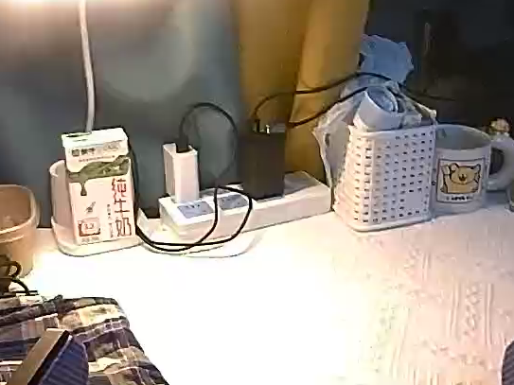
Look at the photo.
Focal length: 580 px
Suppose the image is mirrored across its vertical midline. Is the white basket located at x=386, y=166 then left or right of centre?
left
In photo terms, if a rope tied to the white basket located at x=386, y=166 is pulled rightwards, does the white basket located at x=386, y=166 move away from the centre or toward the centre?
away from the centre
